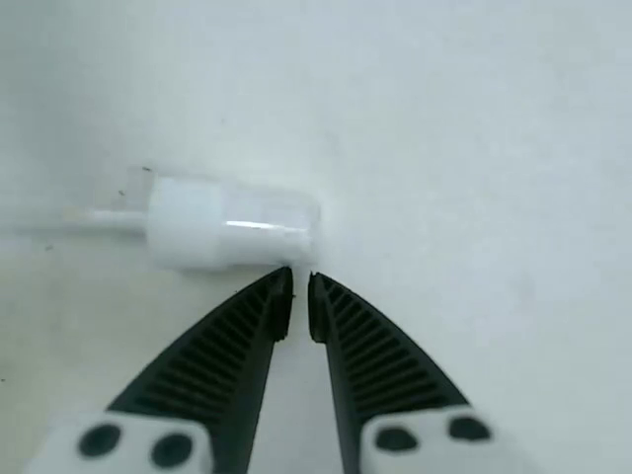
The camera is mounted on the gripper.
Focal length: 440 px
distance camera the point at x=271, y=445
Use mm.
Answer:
159 millimetres.
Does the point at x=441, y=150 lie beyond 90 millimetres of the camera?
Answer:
Yep.
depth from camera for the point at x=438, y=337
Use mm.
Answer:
145 millimetres.
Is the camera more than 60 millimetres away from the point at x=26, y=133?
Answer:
Yep.
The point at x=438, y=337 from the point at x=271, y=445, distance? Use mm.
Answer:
71 millimetres.
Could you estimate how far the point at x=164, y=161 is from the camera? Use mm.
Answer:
123 millimetres.
